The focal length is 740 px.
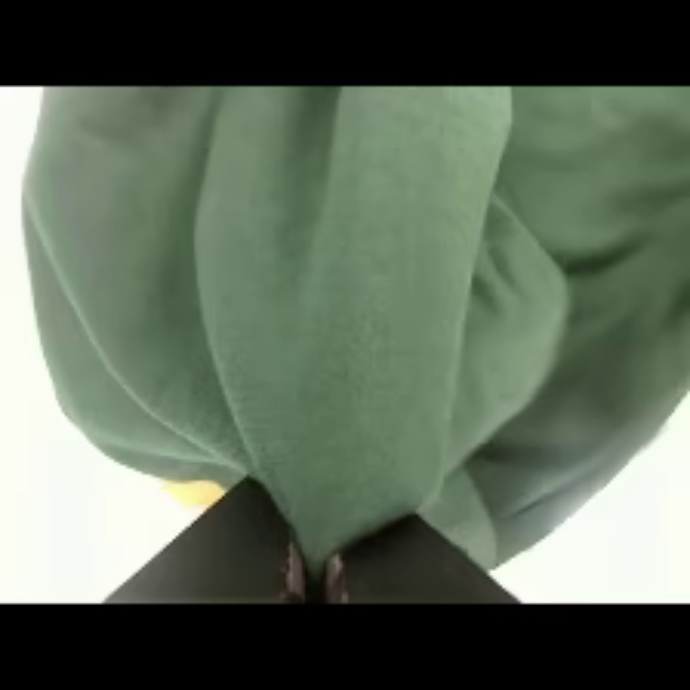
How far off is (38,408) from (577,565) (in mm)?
272

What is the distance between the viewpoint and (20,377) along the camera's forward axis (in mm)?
263

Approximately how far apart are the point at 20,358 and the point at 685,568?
0.36 metres

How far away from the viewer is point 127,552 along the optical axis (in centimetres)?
28.7

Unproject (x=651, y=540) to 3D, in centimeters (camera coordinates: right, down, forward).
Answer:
(17.7, 9.9, 39.8)

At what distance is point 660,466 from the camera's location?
1.298ft

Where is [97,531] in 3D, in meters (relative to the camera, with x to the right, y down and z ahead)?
(-0.086, 0.067, 0.282)

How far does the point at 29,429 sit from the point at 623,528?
0.977 feet

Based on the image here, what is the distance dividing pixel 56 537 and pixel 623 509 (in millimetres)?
280

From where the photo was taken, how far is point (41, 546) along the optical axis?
27.5 cm

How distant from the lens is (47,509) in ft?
0.90

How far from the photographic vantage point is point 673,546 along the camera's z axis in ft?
1.33

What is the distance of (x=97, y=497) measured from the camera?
281 millimetres

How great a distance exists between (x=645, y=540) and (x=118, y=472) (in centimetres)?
28.1

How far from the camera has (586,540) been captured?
14.92 inches

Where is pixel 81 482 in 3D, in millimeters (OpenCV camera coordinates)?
(-90, 47, 278)

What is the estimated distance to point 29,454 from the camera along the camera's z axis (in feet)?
0.88
